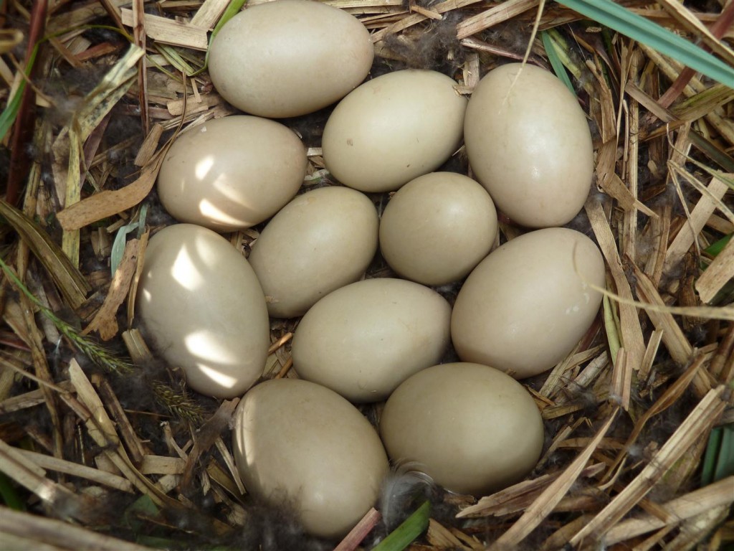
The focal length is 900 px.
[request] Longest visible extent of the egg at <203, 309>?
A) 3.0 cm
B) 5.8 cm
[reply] B
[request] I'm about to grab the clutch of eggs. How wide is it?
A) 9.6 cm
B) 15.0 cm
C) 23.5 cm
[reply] B
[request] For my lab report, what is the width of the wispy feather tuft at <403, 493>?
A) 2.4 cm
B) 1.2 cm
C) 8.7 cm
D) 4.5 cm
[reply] B
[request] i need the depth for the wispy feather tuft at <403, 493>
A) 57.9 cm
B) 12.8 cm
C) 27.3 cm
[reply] C
